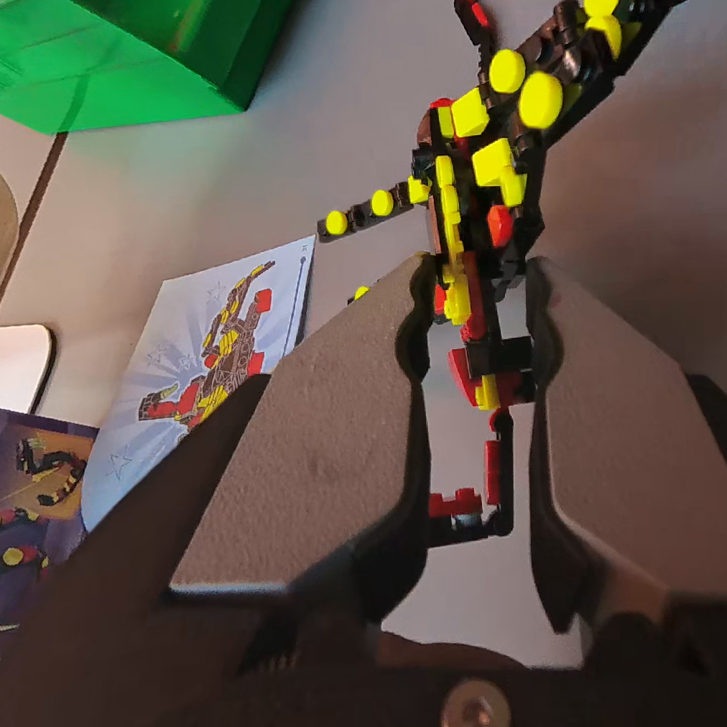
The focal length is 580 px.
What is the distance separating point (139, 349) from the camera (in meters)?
0.309

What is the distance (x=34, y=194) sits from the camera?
485 mm

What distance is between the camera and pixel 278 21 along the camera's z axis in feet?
1.090

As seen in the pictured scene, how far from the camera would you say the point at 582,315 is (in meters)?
0.101

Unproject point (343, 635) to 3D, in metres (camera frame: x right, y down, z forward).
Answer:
(-0.001, 0.027, 0.063)

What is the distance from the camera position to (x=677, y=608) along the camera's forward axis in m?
0.059

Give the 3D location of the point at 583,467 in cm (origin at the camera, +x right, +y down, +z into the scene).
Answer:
(3.0, 1.4, 7.5)

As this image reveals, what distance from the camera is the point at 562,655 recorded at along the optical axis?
149 mm

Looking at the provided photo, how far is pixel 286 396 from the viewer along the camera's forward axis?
0.094 meters

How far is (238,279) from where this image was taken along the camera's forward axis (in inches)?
11.33

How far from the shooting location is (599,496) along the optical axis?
71 mm

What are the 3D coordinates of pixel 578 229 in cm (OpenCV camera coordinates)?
(7.2, -4.5, 17.9)
